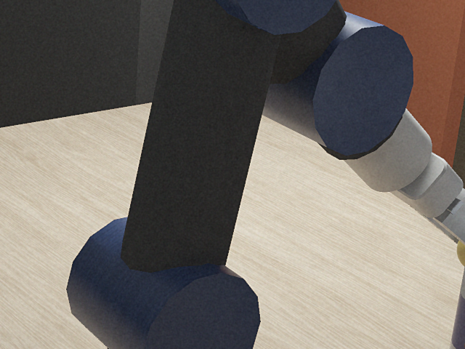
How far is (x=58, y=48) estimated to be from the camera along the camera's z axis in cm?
226.7

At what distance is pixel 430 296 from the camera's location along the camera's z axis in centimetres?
119.0

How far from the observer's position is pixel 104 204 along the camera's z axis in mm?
1346

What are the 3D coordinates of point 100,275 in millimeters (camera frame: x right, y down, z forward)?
(-98, 75, 805)

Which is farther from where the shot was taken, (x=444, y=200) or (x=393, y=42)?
(x=444, y=200)

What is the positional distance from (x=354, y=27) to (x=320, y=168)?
28.65 inches

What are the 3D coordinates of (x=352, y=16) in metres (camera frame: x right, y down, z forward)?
(0.093, -0.122, 0.837)

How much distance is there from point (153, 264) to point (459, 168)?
3644mm

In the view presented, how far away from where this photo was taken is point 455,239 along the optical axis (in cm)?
105.6

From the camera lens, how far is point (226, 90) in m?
0.743

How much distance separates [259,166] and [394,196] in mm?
194

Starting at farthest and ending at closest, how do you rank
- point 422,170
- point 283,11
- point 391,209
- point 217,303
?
point 391,209
point 422,170
point 217,303
point 283,11

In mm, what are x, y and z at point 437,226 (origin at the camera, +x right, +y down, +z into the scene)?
(197, 50, 1037)

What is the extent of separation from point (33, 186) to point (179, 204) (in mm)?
654

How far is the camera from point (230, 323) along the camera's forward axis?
79.6 centimetres

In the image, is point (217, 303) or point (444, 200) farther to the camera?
point (444, 200)

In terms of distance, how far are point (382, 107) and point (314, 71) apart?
0.078 metres

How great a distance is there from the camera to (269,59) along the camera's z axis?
0.757 meters

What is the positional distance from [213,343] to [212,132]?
0.159 meters

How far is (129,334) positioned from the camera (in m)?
0.768

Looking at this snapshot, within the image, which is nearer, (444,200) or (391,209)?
(444,200)

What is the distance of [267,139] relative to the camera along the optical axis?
1623mm

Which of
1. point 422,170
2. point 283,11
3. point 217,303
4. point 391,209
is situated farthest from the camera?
point 391,209
